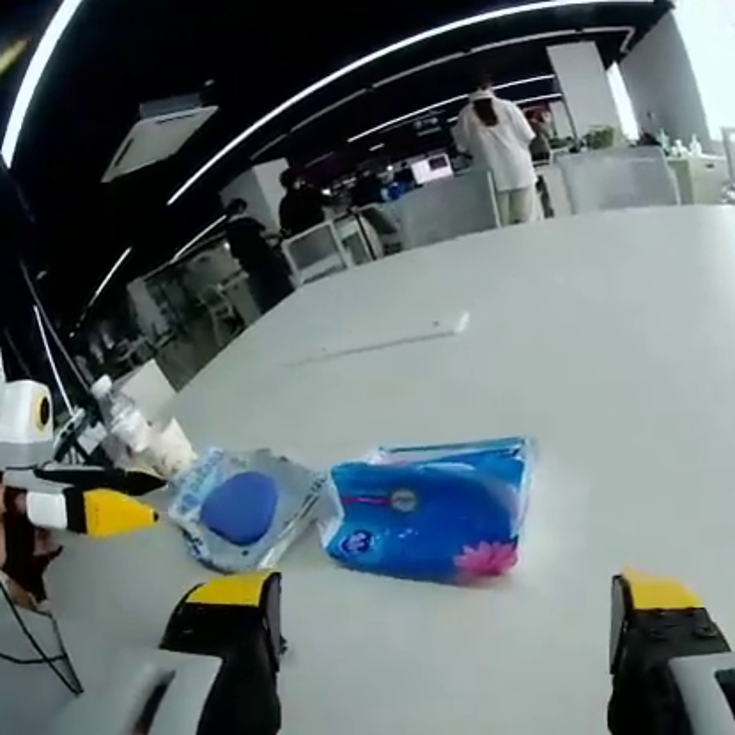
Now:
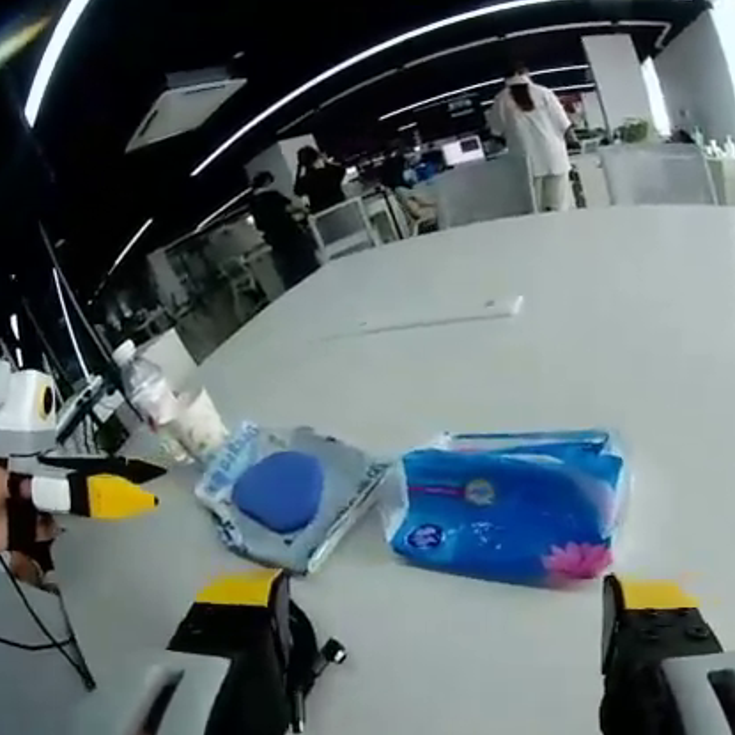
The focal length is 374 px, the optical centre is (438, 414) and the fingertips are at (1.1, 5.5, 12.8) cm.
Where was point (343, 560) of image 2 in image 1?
[289, 566]
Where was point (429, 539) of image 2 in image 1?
[360, 544]
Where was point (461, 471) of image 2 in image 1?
[387, 482]
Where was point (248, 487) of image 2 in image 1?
[214, 507]
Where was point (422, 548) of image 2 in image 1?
[354, 552]
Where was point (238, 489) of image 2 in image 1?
[205, 509]
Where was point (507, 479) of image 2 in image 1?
[427, 487]
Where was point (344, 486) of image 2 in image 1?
[293, 501]
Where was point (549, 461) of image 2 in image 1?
[463, 468]
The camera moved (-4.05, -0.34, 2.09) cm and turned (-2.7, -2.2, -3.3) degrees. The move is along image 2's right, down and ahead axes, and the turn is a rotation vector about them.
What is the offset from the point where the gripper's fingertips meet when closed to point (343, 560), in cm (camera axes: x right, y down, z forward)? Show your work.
Match in image 1: (289, 566)
Lens distortion: too large to triangulate
Estimated depth ~ 22.8 cm
Right of the camera ~ -6.3 cm
Down from the camera ~ 9.7 cm
From the fingertips = (right, down, depth) - fingertips = (-6.3, 9.7, 22.8) - (1.1, 5.5, 12.8) = (-7.4, 4.2, 10.0) cm
If I closed now, would that point be between the fingertips? no
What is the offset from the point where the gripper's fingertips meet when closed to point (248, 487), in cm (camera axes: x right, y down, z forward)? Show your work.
Match in image 1: (214, 507)
Lens distortion: too large to triangulate
Estimated depth ~ 30.1 cm
Right of the camera ~ -17.1 cm
Down from the camera ~ 6.6 cm
From the fingertips = (right, down, depth) - fingertips = (-17.1, 6.6, 30.1) - (1.1, 5.5, 12.8) = (-18.2, 1.1, 17.3) cm
If I closed now, would that point be between the fingertips? no
